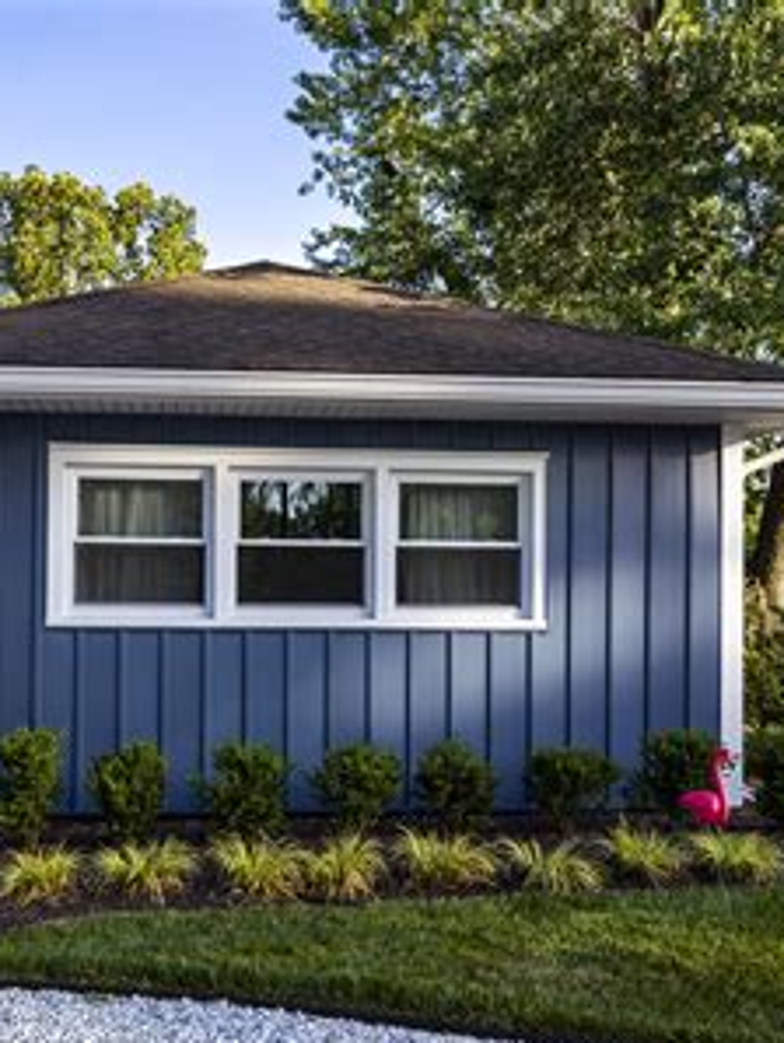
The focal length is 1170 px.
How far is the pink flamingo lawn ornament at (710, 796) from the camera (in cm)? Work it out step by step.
Edges: (717, 747), (716, 828)
Physical span ≈ 37.5 cm
Span in the image = √((717 − 716)² + (828 − 747)²) = 81 px
Depth = focal length × physical span ÷ span in the image = 1170 × 37.5 ÷ 81 = 541.7 cm
